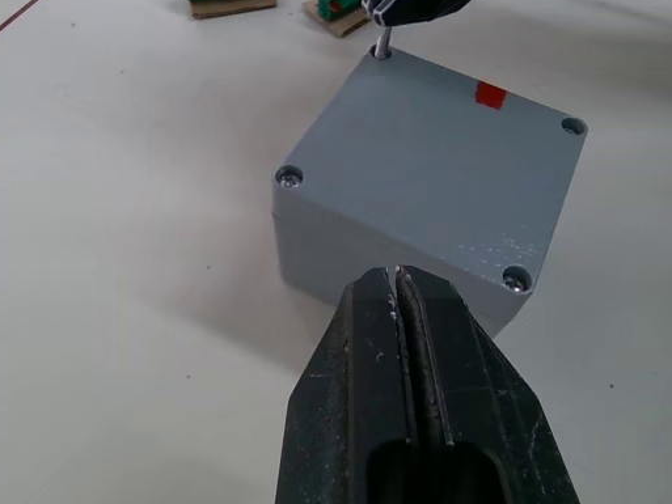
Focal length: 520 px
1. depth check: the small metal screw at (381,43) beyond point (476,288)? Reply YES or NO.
YES
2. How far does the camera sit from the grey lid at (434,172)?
Roughly 14 centimeters.
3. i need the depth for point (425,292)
8 centimeters.
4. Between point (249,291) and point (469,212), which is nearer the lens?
Point (469,212) is closer.
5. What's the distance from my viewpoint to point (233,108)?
The depth is 23 centimeters.
